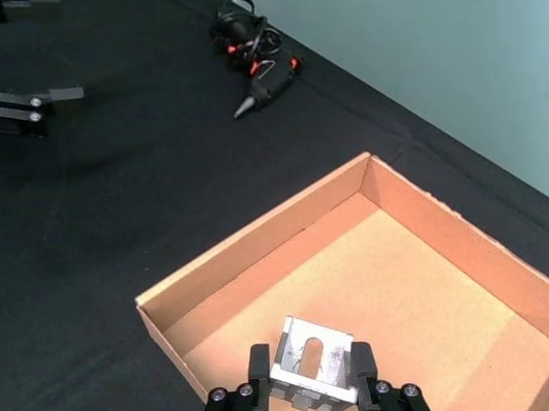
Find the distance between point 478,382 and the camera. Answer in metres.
0.242 metres
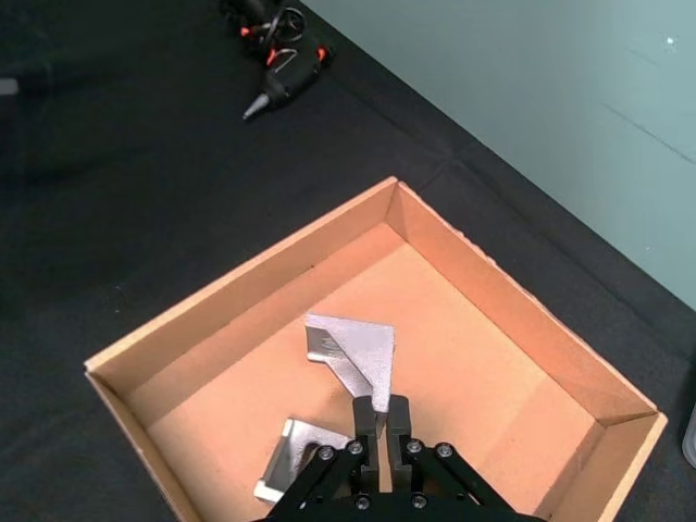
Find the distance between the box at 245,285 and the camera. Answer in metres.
0.232 metres
